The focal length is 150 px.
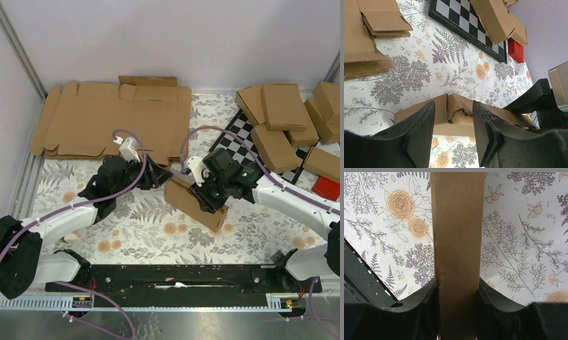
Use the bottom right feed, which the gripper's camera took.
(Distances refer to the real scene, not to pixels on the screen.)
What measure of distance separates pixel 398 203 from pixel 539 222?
0.662ft

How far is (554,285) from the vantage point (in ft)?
0.762

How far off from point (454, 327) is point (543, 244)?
18.0 cm

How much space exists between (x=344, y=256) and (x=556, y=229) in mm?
336

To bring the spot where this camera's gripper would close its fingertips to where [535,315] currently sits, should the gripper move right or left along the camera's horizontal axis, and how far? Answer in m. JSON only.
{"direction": "right", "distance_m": 0.017}

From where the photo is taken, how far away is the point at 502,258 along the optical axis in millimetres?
228

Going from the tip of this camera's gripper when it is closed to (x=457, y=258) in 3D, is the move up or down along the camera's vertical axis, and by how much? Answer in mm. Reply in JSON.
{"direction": "up", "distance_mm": 19}

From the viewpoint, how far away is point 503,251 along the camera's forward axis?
22.5 cm

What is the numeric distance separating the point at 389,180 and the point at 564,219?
9.68 inches

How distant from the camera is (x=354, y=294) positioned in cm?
27.9

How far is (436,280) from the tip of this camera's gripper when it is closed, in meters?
0.049

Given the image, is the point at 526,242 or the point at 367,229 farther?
the point at 367,229

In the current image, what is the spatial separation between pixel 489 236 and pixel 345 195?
223 mm

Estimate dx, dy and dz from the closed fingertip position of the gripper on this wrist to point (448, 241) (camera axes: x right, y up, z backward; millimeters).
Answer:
(-5, 29, 59)

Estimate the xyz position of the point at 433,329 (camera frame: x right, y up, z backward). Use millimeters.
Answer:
(-15, -47, -95)

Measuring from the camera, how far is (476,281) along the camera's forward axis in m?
0.098

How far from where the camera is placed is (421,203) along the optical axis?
0.217 m

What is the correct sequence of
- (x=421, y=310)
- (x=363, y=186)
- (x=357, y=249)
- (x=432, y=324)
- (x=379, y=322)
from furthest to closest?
(x=357, y=249) > (x=363, y=186) > (x=432, y=324) > (x=421, y=310) > (x=379, y=322)

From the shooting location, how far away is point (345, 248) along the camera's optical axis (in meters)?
0.254

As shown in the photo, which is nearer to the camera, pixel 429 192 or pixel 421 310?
pixel 421 310

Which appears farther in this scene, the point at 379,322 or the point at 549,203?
the point at 549,203

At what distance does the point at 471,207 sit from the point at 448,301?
0.200 ft

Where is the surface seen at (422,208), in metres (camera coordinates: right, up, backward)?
(-0.049, 0.069, -0.219)

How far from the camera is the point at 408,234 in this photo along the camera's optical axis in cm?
23.4

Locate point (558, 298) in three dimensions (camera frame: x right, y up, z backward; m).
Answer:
(0.164, -0.069, -0.238)

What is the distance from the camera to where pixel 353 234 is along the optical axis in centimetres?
24.4

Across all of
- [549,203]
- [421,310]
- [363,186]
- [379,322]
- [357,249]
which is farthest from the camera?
[357,249]
